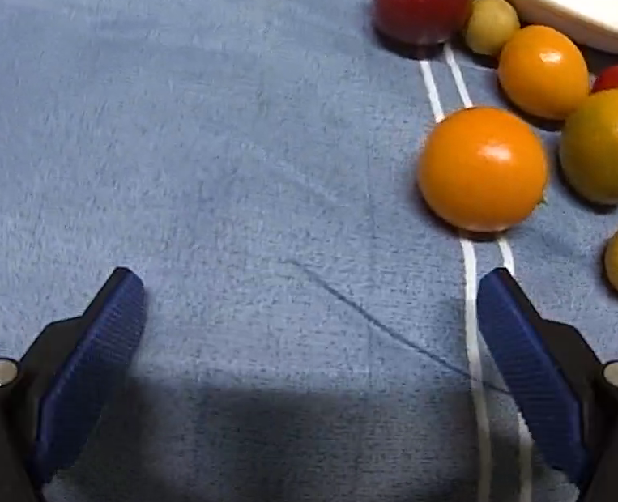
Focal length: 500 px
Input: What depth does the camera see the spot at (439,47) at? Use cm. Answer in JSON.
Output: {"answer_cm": 19.0}
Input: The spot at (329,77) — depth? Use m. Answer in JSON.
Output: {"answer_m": 0.170}
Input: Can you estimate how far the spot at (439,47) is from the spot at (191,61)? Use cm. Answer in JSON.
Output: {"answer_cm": 10.2}
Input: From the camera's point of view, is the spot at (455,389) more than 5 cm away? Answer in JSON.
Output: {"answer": true}
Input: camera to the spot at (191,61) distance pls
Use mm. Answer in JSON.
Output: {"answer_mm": 164}
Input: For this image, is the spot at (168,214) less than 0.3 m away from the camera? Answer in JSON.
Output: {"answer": true}
